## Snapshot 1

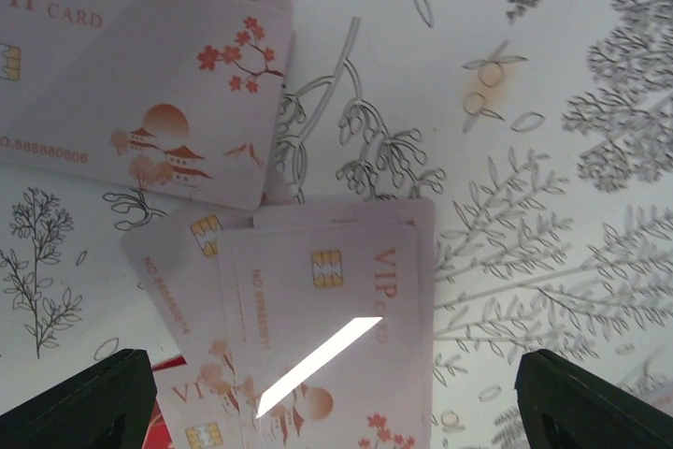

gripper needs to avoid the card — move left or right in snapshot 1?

right

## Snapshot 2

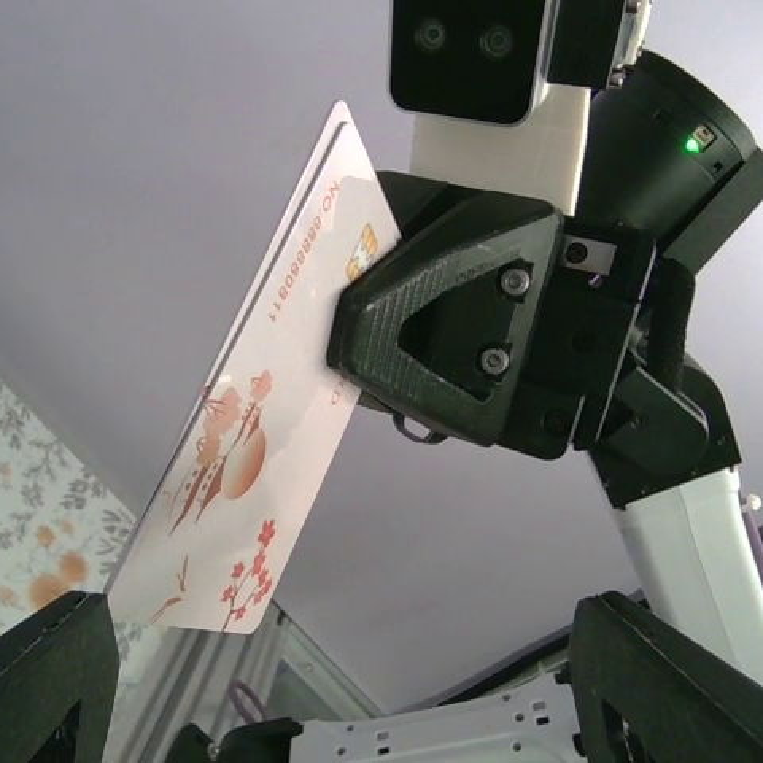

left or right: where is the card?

left

